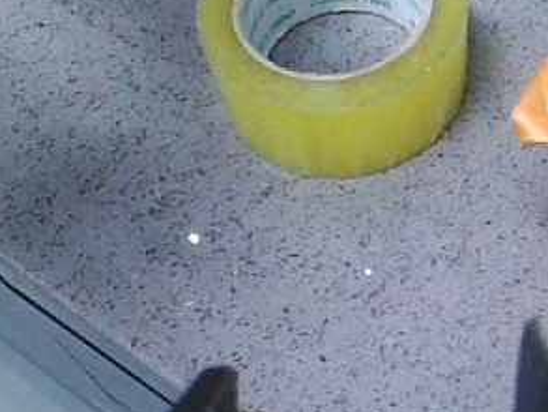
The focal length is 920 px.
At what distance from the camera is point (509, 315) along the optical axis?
13.42 inches

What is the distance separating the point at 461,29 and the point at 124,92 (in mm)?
159

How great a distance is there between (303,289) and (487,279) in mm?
71

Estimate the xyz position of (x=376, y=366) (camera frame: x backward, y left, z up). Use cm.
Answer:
(-34.0, -3.8, -5.9)

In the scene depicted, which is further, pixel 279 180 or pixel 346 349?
pixel 279 180

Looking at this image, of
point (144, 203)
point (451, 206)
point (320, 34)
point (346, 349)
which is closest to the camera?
point (346, 349)

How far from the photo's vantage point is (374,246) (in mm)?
366

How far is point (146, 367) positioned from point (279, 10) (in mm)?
168

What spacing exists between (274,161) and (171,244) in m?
0.055

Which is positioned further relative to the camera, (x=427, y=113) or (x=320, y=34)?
(x=320, y=34)

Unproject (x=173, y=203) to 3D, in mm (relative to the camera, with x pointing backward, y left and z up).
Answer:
(-391, 42, 1)

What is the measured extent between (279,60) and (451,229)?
0.118m

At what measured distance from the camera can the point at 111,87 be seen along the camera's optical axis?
1.410ft

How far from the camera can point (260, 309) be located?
1.179ft

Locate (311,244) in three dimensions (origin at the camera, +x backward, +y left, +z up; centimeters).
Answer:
(-37.1, -1.5, -1.5)

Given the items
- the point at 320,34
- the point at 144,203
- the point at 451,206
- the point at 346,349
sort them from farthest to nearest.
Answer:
1. the point at 320,34
2. the point at 144,203
3. the point at 451,206
4. the point at 346,349

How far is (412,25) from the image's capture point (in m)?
0.411

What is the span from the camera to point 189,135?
409 mm

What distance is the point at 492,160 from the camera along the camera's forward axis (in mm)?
377

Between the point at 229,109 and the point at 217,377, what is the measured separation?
0.947ft

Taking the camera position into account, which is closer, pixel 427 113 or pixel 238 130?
pixel 427 113

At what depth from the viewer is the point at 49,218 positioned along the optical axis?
0.397 m

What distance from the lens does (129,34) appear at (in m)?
0.445
